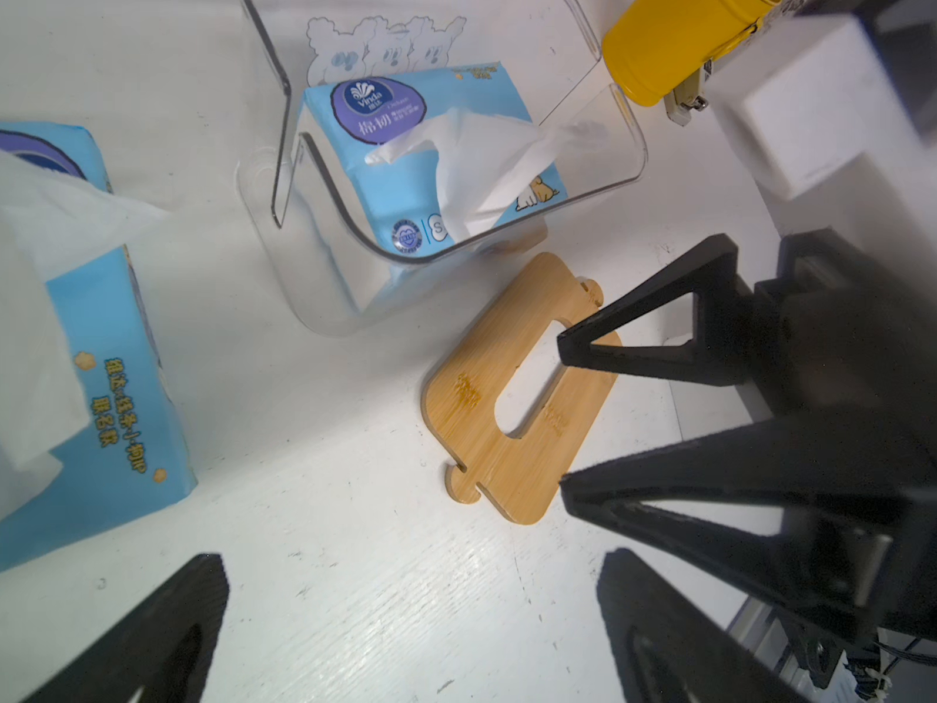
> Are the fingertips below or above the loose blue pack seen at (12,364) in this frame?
below
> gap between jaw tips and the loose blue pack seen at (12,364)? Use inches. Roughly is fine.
4 inches
